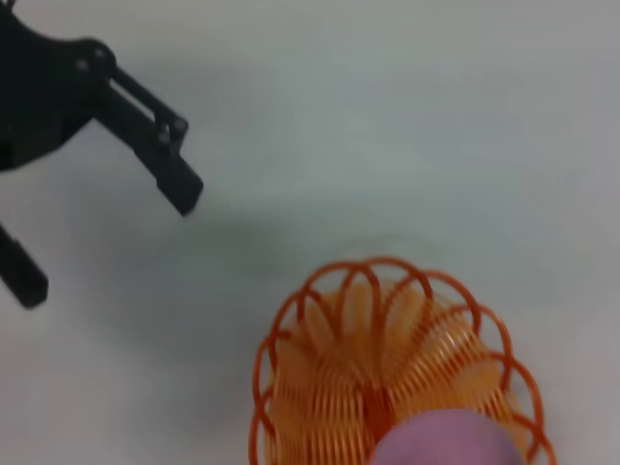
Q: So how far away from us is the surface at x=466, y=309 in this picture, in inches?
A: 11.6 inches
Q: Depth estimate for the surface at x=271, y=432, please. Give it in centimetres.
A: 26.7 centimetres
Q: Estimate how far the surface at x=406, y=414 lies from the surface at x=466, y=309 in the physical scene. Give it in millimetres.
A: 58 millimetres
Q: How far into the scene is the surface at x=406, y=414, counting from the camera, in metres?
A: 0.298 metres
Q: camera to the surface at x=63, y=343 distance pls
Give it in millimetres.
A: 319 millimetres
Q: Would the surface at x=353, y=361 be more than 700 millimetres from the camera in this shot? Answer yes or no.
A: no
